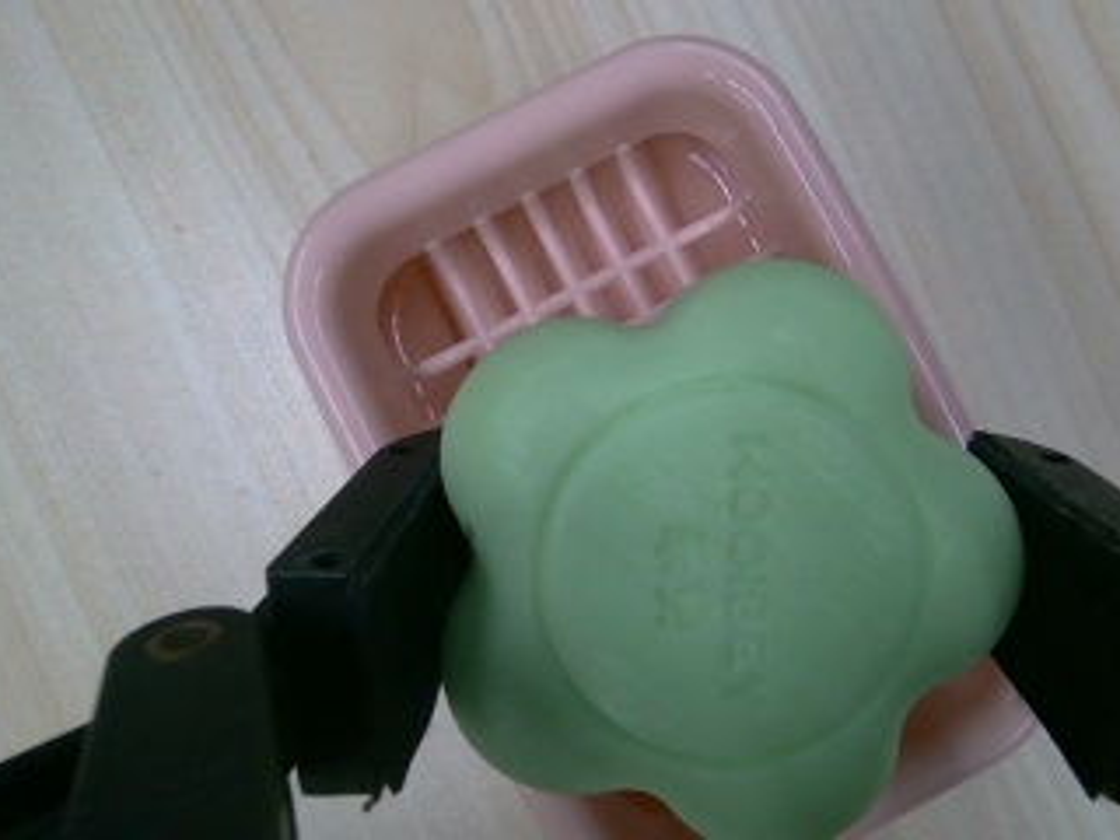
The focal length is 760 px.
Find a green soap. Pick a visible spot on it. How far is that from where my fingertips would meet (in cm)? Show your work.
Where the fingertips would meet: at (699, 463), depth: about 11.2 cm
Green soap: at (747, 572), depth: about 6.8 cm
Ahead = object depth - fingertip depth = 6.8 - 11.2 = -4.4 cm
Right of the fingertips: about 0.1 cm
Down from the fingertips: about 0.7 cm
Total distance = sqrt(ahead^2 + right^2 + down^2) = sqrt((-4.4)^2 + 0.1^2 + 0.7^2) = 4.5 cm
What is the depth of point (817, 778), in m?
0.070
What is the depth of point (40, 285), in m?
0.144
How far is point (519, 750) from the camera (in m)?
0.075
